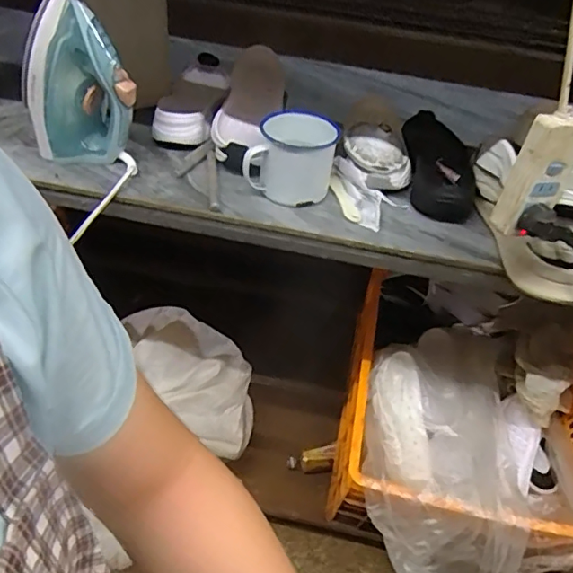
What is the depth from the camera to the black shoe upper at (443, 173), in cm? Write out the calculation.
Edges: (431, 111), (445, 222)
Actual size parallel to the image plane ≈ 17.4 cm
Size in pixels = sqrt((445 - 431)^2 + (222 - 111)^2) = 112 px
Focal length ≈ 530 px
Depth = focal length * actual size / size in pixels = 530 * 17.4 / 112 = 82.3 cm
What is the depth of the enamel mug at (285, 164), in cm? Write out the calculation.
Edges: (243, 158), (334, 158)
Actual size parallel to the image plane ≈ 12.6 cm
Size in pixels = 334 - 243 = 91 px
Depth = focal length * actual size / size in pixels = 530 * 12.6 / 91 = 73.4 cm
